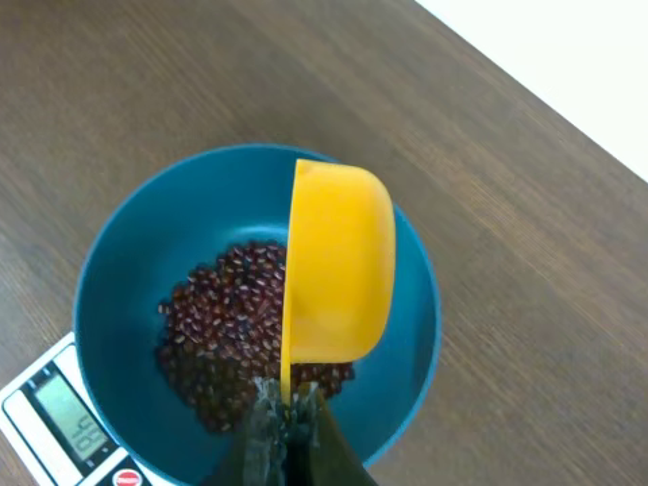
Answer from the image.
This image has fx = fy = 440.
Comparing how far the point at x=633, y=412 and the point at x=616, y=191 are from the camera, the farther is the point at x=616, y=191.
Comparing how far the point at x=26, y=304 and the point at x=578, y=100 are from the camera, the farther is the point at x=578, y=100.
Comparing how far the point at x=95, y=363 and the point at x=226, y=234 are from the camera, the farther is the point at x=226, y=234.
From the viewpoint of this photo, the point at x=97, y=380 is 18.5 centimetres away.
